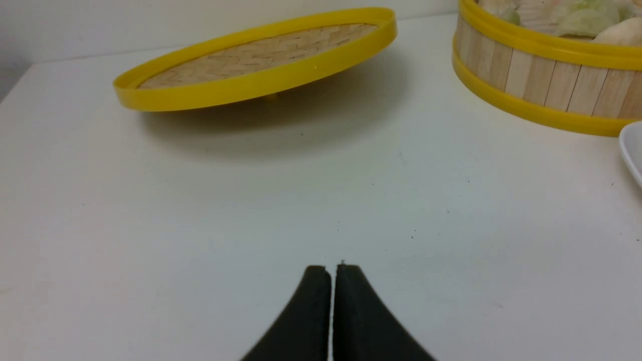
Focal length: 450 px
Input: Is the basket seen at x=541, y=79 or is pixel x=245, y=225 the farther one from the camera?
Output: Looks like the basket seen at x=541, y=79.
